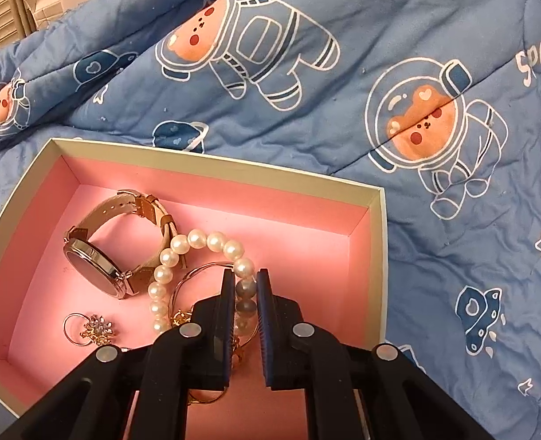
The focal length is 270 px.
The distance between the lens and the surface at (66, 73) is 14 cm.
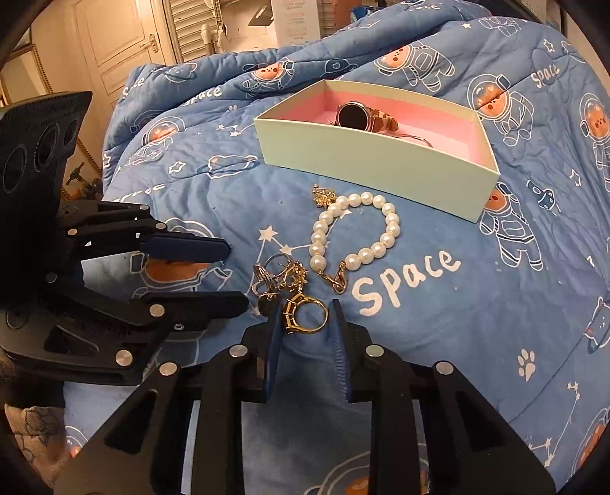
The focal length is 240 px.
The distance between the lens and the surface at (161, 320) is 8 cm.
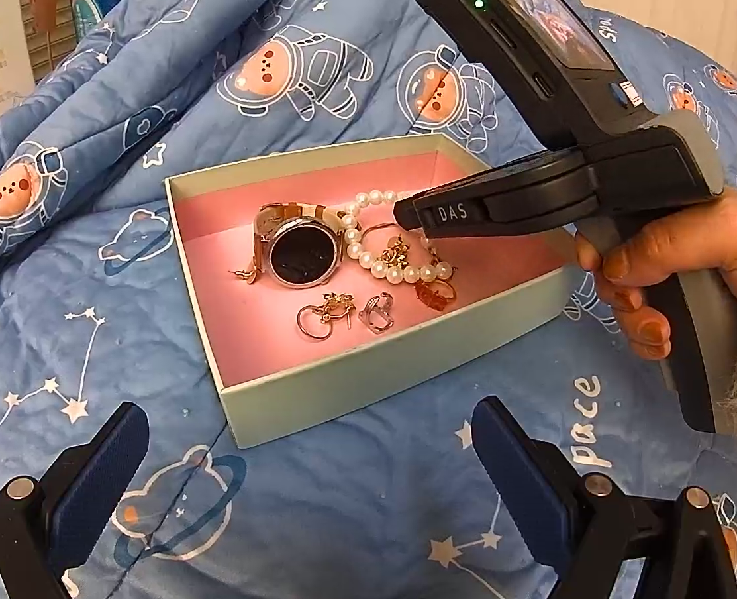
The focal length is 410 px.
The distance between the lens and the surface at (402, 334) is 15 cm.
